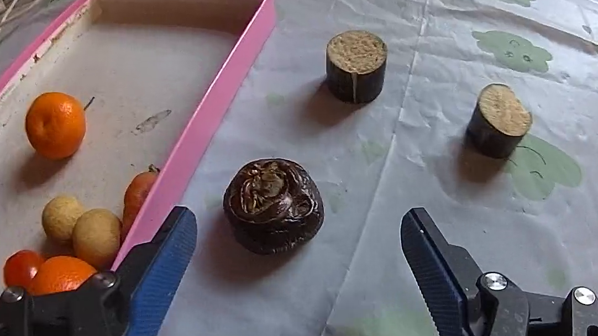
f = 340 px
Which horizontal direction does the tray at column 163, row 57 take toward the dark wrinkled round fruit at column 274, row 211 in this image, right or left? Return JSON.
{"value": "right"}
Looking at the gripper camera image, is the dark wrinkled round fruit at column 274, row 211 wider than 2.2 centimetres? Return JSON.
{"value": true}
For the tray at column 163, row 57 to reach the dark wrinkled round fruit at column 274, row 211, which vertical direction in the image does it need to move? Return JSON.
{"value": "down"}
